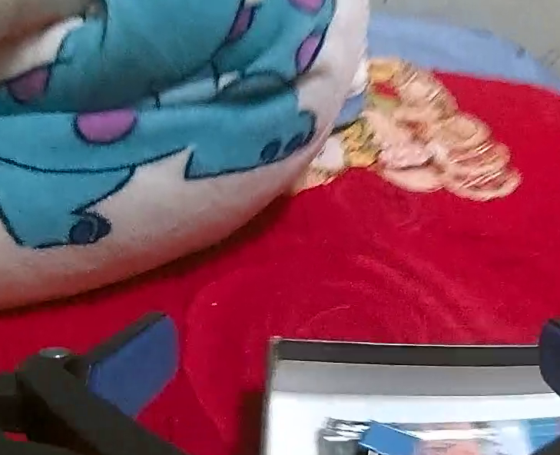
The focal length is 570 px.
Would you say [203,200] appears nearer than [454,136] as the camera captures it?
Yes

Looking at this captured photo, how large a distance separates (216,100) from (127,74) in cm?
5.4

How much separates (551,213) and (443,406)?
25.1 cm

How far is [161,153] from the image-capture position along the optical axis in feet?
1.028

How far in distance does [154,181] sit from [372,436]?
0.576ft

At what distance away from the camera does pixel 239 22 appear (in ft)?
1.033

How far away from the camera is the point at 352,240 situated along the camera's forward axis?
40.9 cm

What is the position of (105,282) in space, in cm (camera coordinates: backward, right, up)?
(-32.9, -10.4, -3.3)

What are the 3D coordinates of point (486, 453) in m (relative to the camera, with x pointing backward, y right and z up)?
(-0.261, 0.100, -0.117)

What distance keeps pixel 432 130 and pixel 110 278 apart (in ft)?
1.214

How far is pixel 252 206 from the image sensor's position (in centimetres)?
35.8

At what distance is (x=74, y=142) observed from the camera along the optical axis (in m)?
0.302

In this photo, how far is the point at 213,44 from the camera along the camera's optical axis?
1.029ft

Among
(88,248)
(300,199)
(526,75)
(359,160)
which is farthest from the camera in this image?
(526,75)

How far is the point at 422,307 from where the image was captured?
35.6 centimetres

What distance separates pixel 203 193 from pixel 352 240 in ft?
0.425

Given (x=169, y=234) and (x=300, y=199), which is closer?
(x=169, y=234)

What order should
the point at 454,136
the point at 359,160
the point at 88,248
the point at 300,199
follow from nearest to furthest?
the point at 88,248, the point at 300,199, the point at 359,160, the point at 454,136

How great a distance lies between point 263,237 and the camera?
15.73 inches

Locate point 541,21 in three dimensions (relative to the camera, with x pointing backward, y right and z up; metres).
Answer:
(-1.173, 0.602, 0.480)

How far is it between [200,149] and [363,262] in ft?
0.460

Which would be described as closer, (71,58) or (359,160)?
(71,58)

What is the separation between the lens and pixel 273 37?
32.4 cm
